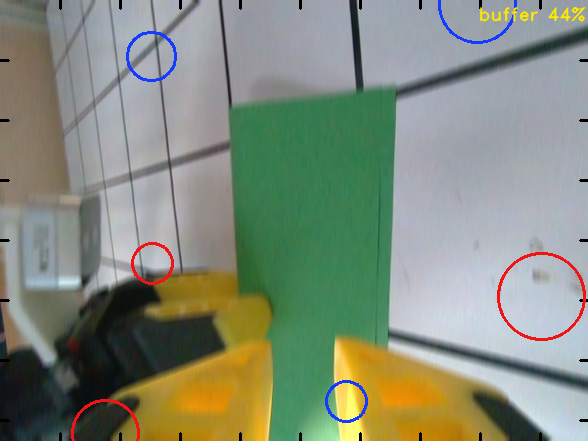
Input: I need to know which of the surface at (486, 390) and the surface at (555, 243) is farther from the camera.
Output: The surface at (555, 243)
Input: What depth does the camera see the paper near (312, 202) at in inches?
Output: 6.9 inches
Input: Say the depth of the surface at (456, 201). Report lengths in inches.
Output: 5.1 inches
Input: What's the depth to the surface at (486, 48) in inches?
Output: 4.6 inches
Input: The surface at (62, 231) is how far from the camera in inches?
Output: 6.4 inches
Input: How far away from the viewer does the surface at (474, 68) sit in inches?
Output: 4.7 inches
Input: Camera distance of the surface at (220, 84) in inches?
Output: 9.1 inches
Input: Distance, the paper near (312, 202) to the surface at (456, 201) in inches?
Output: 2.6 inches
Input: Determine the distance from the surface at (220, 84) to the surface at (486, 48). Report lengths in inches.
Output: 6.4 inches
